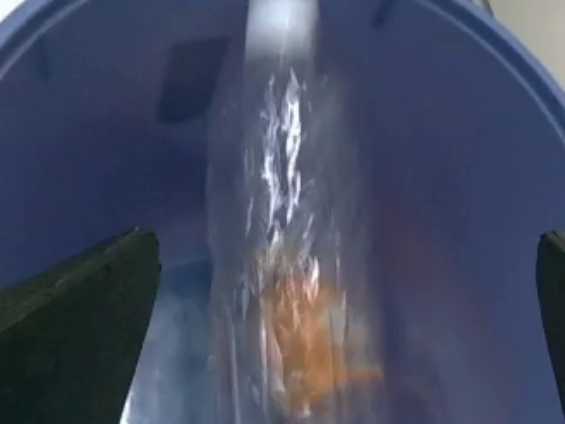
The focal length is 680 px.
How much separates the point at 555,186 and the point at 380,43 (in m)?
0.10

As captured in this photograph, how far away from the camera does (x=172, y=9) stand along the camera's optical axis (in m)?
0.28

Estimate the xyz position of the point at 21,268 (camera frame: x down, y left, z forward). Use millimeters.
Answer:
(21, 98, 271)

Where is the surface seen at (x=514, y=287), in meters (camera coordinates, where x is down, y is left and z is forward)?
(0.035, -0.106, 0.302)

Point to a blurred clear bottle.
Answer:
[296, 249]

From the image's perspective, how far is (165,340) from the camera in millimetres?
455

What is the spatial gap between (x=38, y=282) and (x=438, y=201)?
253 mm

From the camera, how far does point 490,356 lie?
0.31 metres

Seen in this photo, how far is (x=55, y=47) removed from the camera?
9.66 inches

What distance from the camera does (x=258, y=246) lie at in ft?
0.98

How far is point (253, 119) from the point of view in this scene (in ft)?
0.99

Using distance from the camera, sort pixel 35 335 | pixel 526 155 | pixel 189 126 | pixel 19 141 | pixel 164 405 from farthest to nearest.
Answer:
pixel 164 405, pixel 189 126, pixel 526 155, pixel 19 141, pixel 35 335

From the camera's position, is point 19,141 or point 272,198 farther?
point 272,198

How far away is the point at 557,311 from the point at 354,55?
20.6 cm

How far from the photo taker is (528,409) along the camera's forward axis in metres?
0.26

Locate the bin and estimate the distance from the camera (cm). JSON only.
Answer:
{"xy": [493, 198], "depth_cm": 30.9}

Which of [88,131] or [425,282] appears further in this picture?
[425,282]

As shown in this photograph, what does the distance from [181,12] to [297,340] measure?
0.14m

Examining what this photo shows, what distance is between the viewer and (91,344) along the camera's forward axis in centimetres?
12.4
